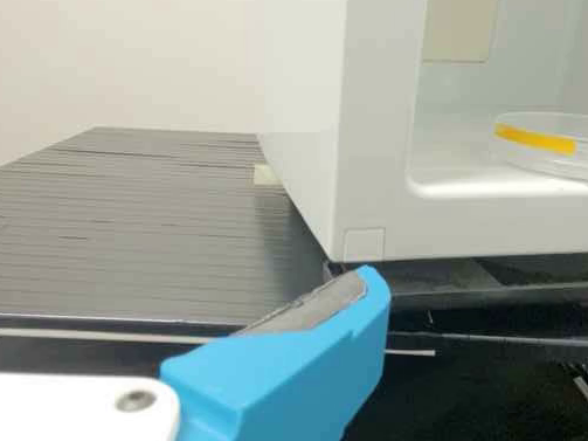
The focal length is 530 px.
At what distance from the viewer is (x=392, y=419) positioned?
397 millimetres

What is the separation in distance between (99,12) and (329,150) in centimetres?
75.7

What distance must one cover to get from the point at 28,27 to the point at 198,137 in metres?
0.39

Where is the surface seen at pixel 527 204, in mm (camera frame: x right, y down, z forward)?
(104, -7, 234)

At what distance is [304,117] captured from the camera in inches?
10.81

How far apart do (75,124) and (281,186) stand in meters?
0.56

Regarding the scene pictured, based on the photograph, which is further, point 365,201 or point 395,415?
point 395,415

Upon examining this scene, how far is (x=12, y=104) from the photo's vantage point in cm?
89.7

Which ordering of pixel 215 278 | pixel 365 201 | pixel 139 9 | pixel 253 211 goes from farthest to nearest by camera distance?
pixel 139 9 → pixel 253 211 → pixel 215 278 → pixel 365 201

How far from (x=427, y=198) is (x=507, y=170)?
53mm

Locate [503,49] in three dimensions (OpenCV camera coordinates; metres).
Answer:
(0.183, -0.149, 0.459)

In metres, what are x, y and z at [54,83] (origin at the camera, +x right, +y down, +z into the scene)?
(-0.398, -0.227, 0.883)

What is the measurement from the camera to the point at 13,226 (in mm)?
384

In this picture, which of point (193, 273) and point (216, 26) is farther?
point (216, 26)

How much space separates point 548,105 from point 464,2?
12.4 centimetres

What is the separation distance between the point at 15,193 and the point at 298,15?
12.18 inches

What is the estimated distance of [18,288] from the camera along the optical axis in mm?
294

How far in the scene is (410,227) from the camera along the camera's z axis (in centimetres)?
23.4

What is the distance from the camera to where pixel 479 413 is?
15.94 inches

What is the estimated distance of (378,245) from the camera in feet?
0.77

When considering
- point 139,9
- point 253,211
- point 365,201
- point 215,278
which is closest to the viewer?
point 365,201

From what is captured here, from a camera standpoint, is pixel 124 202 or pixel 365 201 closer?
pixel 365 201

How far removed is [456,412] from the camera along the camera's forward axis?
0.41 metres
